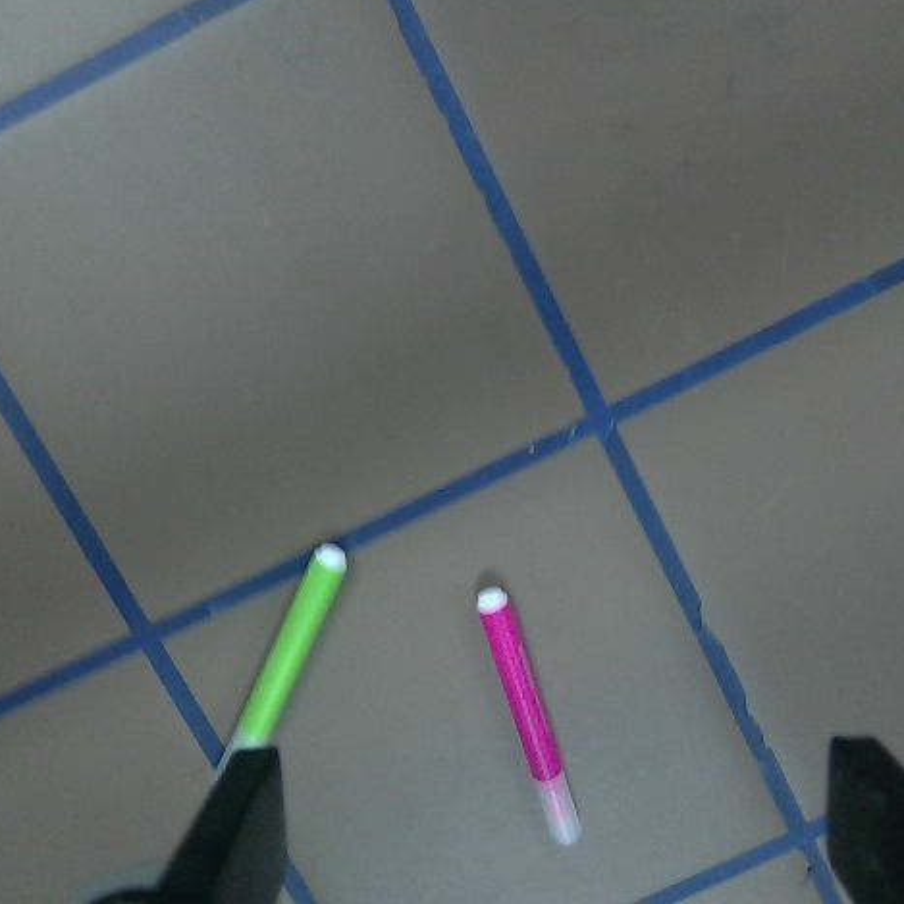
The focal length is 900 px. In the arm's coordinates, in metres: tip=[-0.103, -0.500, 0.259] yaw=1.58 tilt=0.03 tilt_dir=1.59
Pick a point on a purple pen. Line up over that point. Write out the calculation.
Purple pen: pixel (494, 606)
Going straight down, the gripper lands at: (491, 503)
Error right in the image ≈ 0.000 m
Error up in the image ≈ -0.048 m
Image right, in the arm's axes = (cos(yaw), sin(yaw)) = (cos(1.58), sin(1.58)) = (-0.009, 1.000)
Image up, in the arm's axes = (-sin(yaw), cos(yaw)) = (-1.000, -0.009)
Move = error right * image right + error up * image up = 0.000 * (-0.009, 1.000) + (-0.048) * (-1.000, -0.009) = (0.048, 0.000) m
Goal = tip + move = (-0.103, -0.500) + (0.048, 0.000) = (-0.055, -0.500) m
Length of the move = sqrt(0.048^2 + 0.000^2) = 0.048 m
Lined up already (within 0.02 m)? 0.048 >= 0.02, so no
